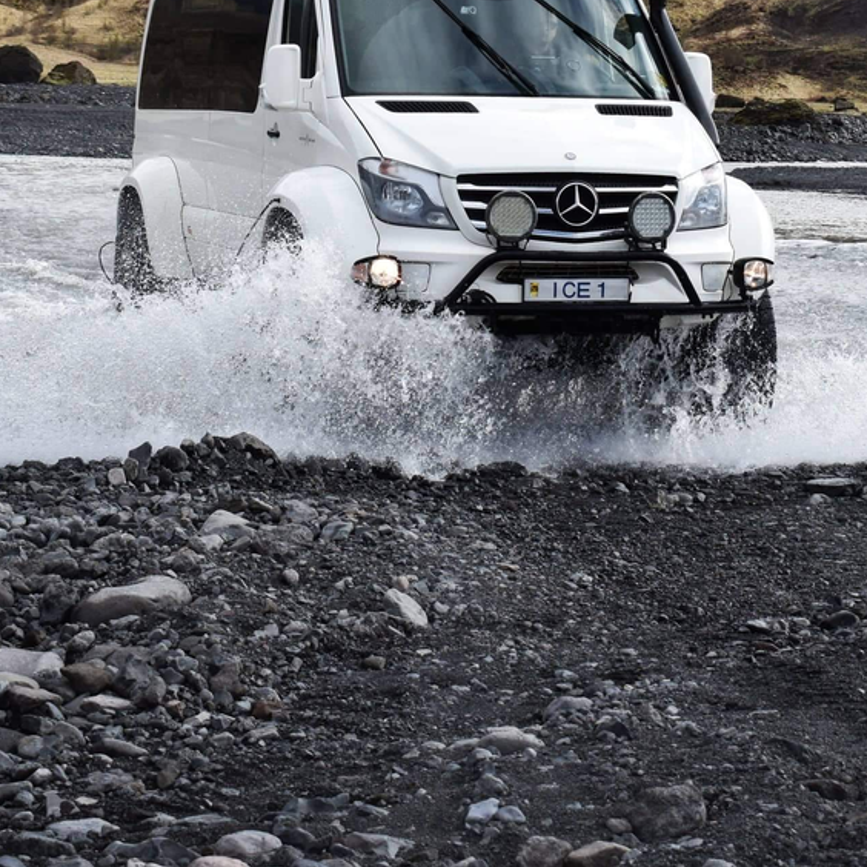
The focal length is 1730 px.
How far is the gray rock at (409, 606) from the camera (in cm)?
570.3
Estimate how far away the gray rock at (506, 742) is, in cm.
458.6
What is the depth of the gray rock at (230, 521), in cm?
647.7
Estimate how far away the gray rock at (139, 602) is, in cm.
553.5
